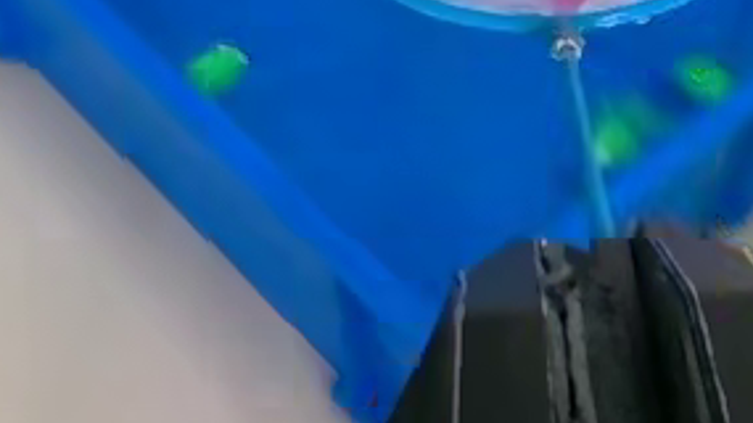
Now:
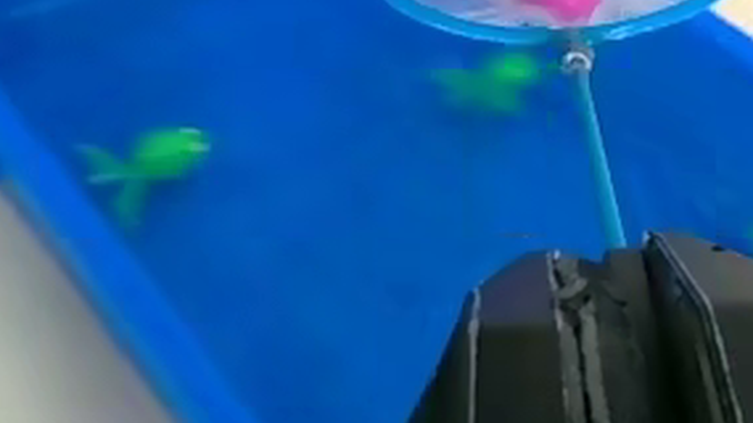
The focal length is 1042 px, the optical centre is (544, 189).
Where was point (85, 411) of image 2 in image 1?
[130, 224]
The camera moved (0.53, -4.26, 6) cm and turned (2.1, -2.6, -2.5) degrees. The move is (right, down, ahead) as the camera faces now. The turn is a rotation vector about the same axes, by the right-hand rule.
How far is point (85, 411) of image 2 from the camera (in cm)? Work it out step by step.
Same point in image 1: (130, 224)
Lens distortion: small
With the camera's turn undone = (130, 224) rotated by (-2.1, 2.6, 2.5) degrees = (181, 245)
Disparity in y = 245 - 411 = -166 px
Pixels from centre = 245 - 189 = 56 px
Depth = (focal length × move down - pixels from centre × move ahead) / disparity = (1042 × (-4.26) - 56 × 6) / (-166) = (-4438.92 - 336) / (-166) = -4774.92 / (-166) = 28.8 cm
